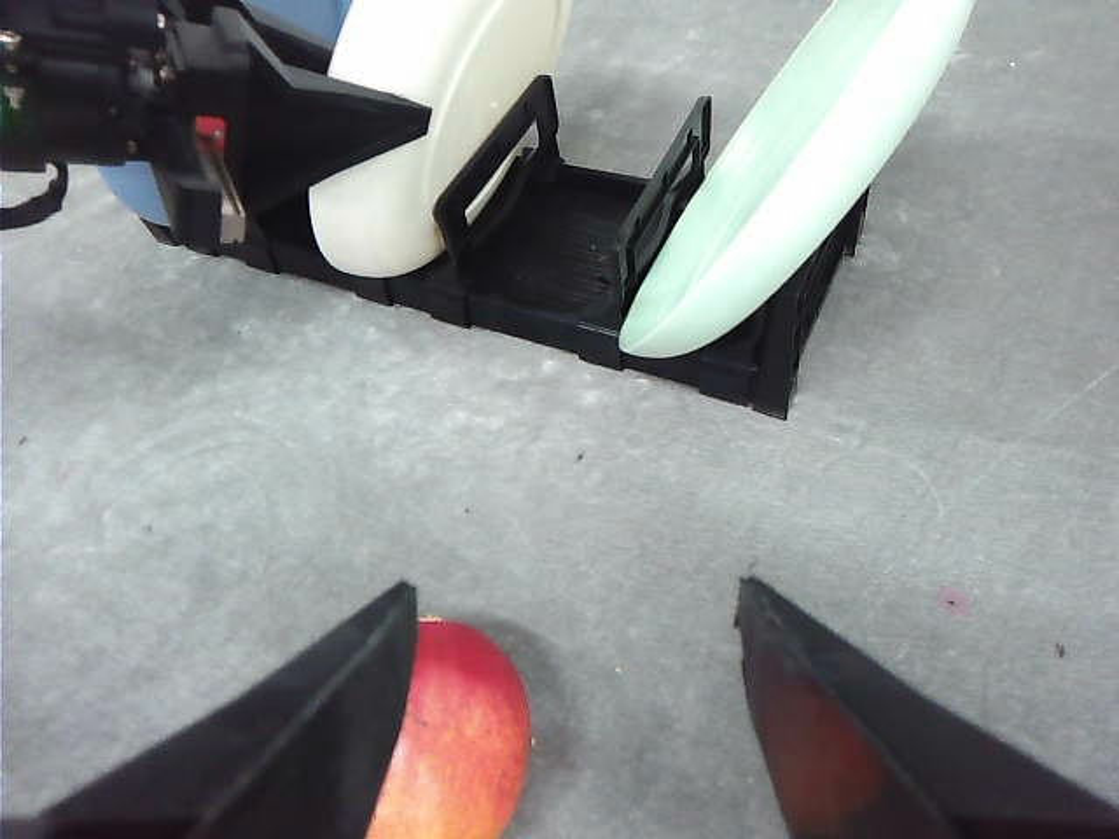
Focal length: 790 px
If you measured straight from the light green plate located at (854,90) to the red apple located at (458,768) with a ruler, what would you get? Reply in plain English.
Around 221 mm.

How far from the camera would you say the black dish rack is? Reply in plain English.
Around 425 mm.

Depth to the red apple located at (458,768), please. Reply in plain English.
Roughly 229 mm from the viewpoint.

